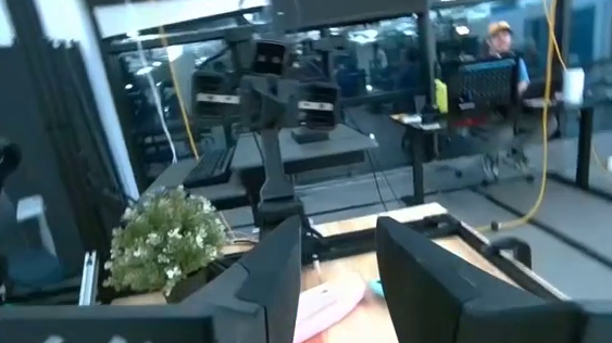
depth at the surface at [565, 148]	142 inches
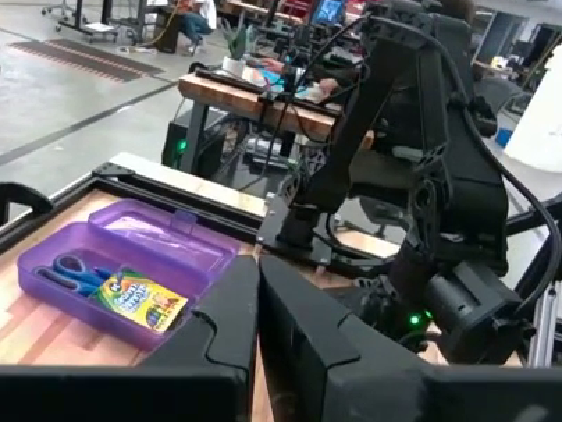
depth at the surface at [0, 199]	24 inches
